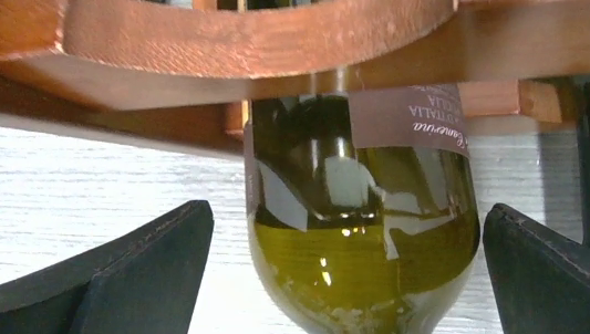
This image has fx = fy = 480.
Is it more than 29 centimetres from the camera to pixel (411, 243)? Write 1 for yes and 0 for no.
0

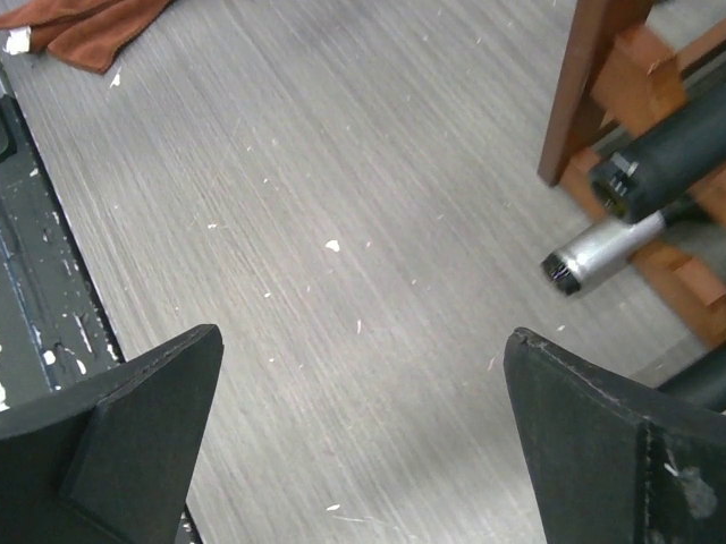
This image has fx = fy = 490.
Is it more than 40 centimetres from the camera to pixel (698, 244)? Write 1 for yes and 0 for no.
0

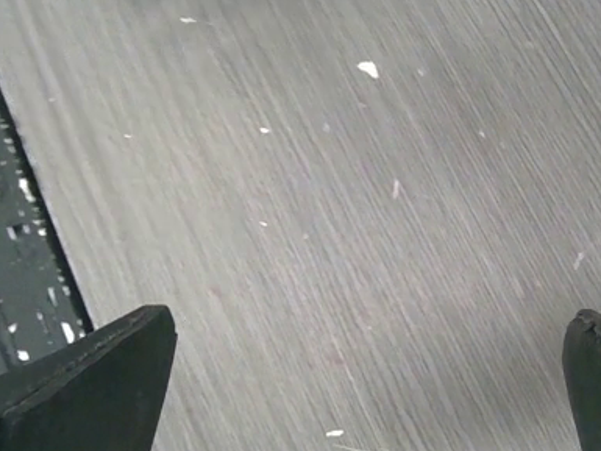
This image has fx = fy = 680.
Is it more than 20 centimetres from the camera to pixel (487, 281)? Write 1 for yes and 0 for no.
1

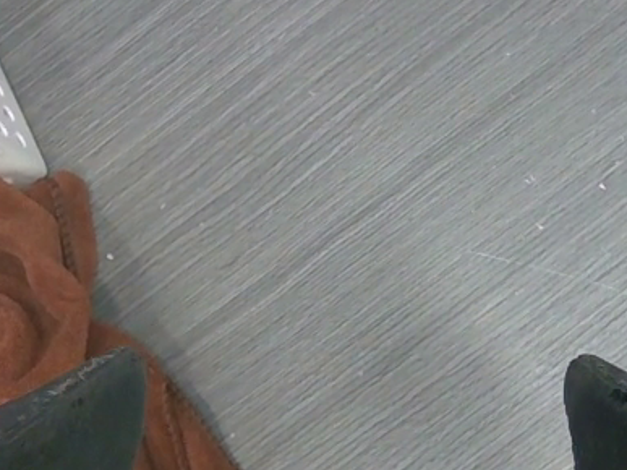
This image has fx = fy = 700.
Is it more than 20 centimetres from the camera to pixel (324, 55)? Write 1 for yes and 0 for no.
1

